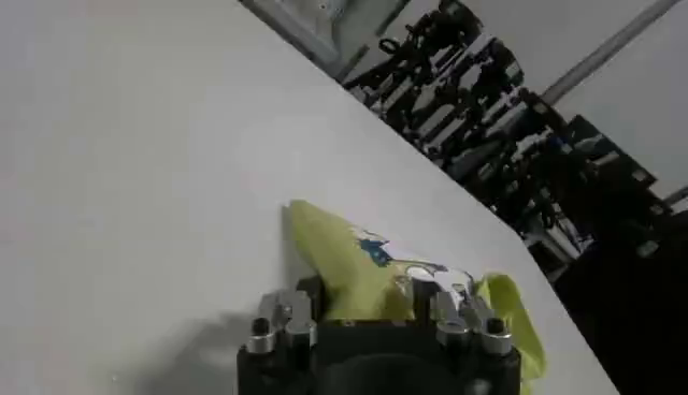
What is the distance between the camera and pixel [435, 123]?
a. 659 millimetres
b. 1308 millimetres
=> b
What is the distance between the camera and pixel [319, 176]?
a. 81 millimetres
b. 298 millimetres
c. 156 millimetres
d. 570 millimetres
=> b
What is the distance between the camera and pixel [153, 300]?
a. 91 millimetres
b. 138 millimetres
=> b
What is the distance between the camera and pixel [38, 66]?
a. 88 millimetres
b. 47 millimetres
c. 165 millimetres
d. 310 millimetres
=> c
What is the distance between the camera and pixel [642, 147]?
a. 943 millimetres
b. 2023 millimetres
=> b
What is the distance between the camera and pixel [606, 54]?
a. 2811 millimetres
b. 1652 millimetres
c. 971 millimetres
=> b
